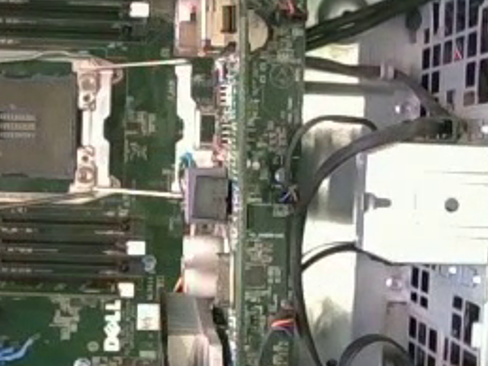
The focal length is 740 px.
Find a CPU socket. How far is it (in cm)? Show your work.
Position in the image: (6, 123)
Edge pixels: (15, 53), (15, 199)
Size in pixels = 199 - 53 = 146 px
Actual size ≈ 7.2 cm
Depth = focal length * actual size / size in pixels = 740 * 7.2 / 146 = 36.5 cm
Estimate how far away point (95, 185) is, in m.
0.368
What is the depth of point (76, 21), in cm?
36.8
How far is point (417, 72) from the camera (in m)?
0.389
